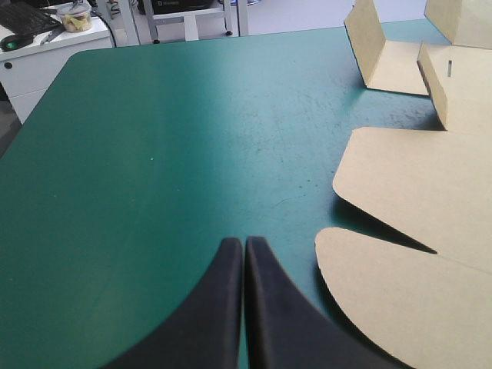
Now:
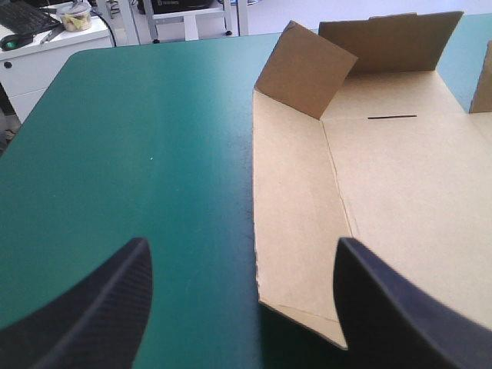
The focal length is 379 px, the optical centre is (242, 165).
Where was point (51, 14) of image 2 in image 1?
[52, 15]
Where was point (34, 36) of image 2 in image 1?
[35, 37]
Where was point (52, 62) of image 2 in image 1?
[52, 63]
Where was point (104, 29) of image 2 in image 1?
[105, 30]
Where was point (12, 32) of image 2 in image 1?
[13, 33]
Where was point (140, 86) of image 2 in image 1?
[140, 86]
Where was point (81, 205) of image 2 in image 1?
[82, 206]
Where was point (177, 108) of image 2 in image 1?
[178, 108]
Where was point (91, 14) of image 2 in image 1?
[91, 14]
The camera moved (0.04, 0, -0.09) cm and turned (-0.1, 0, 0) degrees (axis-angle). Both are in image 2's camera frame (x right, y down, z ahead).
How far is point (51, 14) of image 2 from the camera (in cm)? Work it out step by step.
Same point in image 1: (52, 15)
Lens distortion: small
Corrected for the turn = (52, 15) rotated by (0.1, 0, 0) degrees = (52, 14)
Shift in x = 52 - 51 = 1 px, too small to triangulate
Estimated depth ~ 136.6 cm
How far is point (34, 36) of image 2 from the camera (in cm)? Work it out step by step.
Same point in image 1: (35, 37)
Lens distortion: small
Corrected for the turn = (35, 37) rotated by (0.1, 0, 0) degrees = (35, 36)
Shift in x = 35 - 34 = 1 px, too small to triangulate
Estimated depth ~ 129.3 cm
